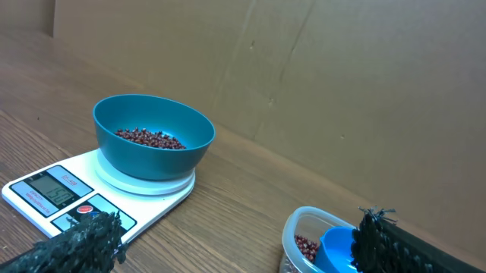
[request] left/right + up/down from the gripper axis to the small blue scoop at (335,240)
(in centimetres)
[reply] right by 11.7 cm, then down by 17.4 cm
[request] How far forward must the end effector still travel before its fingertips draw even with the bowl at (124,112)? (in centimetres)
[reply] 29.8 cm
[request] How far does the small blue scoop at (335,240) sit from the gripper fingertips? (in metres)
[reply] 0.259 m
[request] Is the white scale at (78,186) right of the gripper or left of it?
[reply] left
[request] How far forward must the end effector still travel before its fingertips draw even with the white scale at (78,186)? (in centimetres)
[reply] 17.4 cm
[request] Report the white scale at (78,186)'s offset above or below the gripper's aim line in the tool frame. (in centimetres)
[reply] down by 11.2 cm
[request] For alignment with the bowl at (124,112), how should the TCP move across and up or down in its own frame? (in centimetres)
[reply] left by 18.8 cm, then down by 5.8 cm
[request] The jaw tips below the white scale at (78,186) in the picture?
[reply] yes
